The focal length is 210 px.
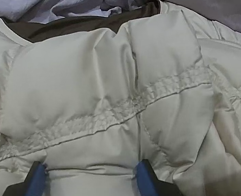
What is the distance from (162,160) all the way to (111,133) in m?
0.031

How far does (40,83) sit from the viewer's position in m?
0.107

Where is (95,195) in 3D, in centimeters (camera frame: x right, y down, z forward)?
(-1.2, 4.9, 9.7)

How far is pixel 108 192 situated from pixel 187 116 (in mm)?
55

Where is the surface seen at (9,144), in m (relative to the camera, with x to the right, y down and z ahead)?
(-0.062, 0.026, 0.104)

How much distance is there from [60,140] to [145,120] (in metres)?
0.045

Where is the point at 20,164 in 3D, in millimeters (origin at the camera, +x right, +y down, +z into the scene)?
(-55, 37, 104)

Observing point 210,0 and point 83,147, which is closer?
point 83,147

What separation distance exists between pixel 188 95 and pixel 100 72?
0.048 meters

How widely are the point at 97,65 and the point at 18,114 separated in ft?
0.168

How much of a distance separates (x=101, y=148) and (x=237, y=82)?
0.118 m

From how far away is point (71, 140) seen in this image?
4.12 inches

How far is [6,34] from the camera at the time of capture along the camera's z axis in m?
0.181

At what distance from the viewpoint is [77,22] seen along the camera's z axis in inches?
8.50

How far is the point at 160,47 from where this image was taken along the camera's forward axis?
0.356ft

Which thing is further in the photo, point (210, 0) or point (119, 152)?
point (210, 0)

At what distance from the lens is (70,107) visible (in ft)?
0.350

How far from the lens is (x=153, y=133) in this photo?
0.104m

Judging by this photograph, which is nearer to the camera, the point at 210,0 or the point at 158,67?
the point at 158,67

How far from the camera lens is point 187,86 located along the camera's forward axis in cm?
10.0

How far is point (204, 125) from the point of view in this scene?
0.327ft
